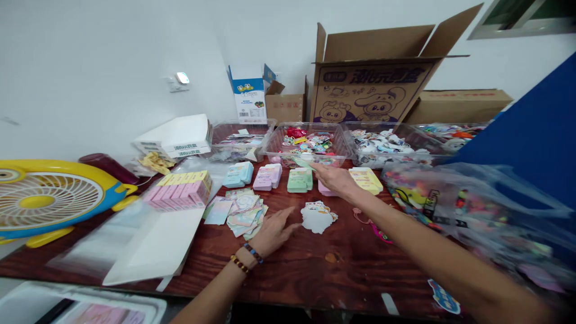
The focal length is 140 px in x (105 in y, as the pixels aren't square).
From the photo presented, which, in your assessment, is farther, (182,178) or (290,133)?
(290,133)

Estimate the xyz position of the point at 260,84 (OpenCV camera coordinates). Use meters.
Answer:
(-0.154, -0.671, 0.920)

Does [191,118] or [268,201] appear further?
[191,118]

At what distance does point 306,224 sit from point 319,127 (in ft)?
2.80

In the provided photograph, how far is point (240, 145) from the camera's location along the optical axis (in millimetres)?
761

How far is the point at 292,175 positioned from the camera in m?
0.54

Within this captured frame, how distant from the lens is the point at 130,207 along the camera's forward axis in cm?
46.5

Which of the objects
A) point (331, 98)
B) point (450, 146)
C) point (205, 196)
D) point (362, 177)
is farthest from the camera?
point (331, 98)

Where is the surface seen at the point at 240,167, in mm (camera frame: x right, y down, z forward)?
(-176, 34, 571)

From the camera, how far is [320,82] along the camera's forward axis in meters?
0.76

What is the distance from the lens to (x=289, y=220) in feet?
1.37

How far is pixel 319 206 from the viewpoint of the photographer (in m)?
0.44

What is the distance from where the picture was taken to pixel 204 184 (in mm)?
464

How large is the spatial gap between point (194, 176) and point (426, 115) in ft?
4.29

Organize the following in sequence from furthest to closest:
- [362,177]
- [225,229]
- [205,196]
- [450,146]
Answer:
[450,146] > [362,177] > [205,196] > [225,229]

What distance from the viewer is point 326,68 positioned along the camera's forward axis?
699mm

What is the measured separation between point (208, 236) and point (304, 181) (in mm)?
352

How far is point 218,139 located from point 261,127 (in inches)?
11.37

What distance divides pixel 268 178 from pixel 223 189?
0.18m

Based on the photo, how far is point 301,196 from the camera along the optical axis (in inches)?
19.30

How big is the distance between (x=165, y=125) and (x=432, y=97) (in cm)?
146.1

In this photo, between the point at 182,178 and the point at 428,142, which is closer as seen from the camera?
the point at 182,178

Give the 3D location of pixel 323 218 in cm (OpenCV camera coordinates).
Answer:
(11.5, 21.7, 40.4)
